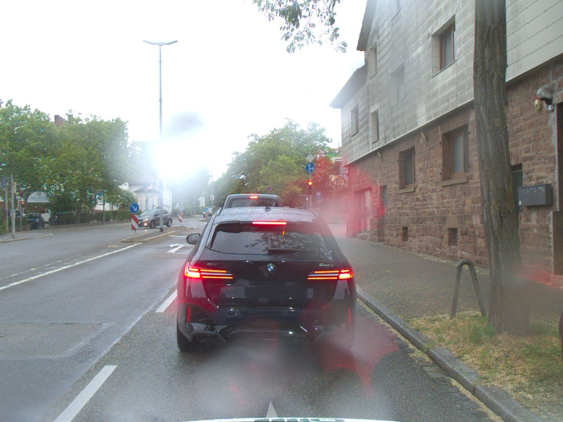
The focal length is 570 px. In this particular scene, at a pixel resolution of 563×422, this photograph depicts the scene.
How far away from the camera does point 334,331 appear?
530cm

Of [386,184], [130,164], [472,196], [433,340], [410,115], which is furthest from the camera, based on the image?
[130,164]

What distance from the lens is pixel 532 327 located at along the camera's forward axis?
18.6ft

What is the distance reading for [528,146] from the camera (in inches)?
433

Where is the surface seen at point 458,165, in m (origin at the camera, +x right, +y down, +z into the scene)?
(4.70, -1.15, 15.16)

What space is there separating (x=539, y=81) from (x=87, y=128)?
175 ft

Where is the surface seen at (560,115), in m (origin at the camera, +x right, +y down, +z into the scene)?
(4.83, -1.58, 9.92)

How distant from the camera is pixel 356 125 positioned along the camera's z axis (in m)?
25.3

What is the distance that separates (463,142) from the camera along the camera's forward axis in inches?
569

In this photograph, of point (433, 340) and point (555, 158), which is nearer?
point (433, 340)

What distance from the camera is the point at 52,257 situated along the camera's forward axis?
16.9 metres

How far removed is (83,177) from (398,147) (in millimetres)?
41651

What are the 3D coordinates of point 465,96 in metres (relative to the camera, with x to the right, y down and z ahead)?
(4.24, -2.51, 13.17)

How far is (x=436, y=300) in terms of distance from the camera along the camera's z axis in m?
8.65

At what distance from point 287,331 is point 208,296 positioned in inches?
31.5

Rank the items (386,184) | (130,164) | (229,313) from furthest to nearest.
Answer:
(130,164), (386,184), (229,313)

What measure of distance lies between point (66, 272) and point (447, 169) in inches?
392

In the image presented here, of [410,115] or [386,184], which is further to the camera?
[386,184]

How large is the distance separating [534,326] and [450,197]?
30.5 feet

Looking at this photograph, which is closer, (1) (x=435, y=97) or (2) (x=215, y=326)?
(2) (x=215, y=326)

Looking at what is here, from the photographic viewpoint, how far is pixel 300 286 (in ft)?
17.4

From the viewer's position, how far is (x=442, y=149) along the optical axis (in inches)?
603

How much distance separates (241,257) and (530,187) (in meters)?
7.32
